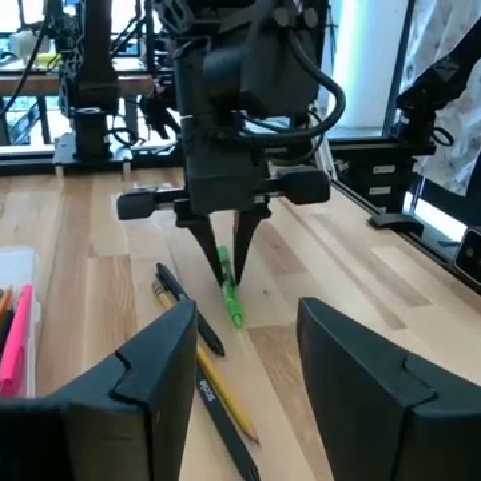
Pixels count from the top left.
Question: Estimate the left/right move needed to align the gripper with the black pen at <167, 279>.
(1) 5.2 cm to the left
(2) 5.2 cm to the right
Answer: 1

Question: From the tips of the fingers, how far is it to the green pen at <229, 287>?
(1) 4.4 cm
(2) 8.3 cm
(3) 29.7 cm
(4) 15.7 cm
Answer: 3

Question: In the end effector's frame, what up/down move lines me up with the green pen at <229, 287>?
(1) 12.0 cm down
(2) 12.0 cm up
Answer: 1

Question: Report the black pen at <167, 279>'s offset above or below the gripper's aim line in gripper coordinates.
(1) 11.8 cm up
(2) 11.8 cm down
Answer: 2

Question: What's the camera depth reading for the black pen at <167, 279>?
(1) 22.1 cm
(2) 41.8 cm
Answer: 2

